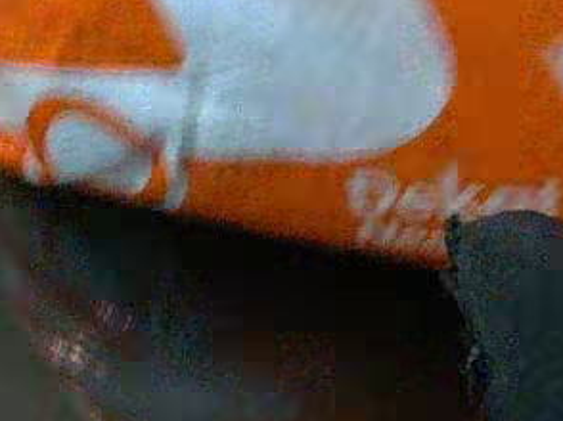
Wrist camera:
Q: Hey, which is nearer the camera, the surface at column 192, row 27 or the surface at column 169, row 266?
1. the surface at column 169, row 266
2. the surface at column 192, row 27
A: 2
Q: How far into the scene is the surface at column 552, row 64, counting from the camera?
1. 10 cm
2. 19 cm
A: 2
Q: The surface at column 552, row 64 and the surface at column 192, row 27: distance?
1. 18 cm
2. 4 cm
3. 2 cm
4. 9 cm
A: 4
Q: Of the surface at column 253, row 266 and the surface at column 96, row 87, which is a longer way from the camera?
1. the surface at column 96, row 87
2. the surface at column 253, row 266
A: 2
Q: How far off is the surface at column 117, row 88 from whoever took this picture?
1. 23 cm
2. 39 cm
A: 1
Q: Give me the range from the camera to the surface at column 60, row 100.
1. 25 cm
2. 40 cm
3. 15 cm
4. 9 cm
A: 1
